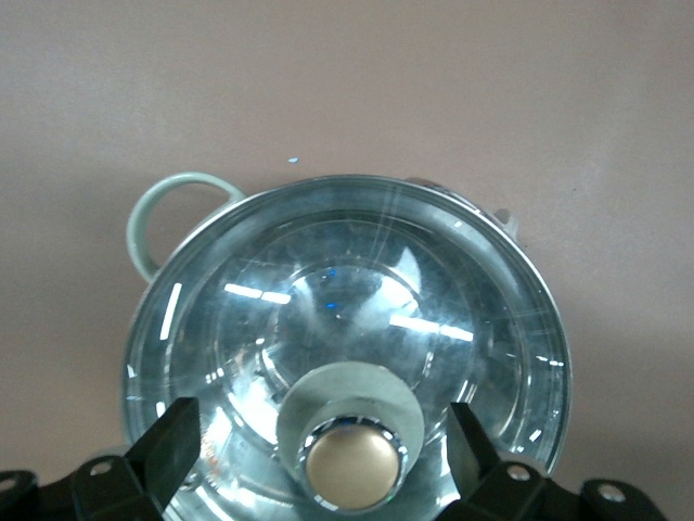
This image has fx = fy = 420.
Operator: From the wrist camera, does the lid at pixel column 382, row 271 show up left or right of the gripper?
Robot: right
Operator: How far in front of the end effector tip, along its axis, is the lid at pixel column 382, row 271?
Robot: 153 mm
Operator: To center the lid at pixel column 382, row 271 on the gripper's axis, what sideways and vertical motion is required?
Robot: right by 34 mm, up by 44 mm
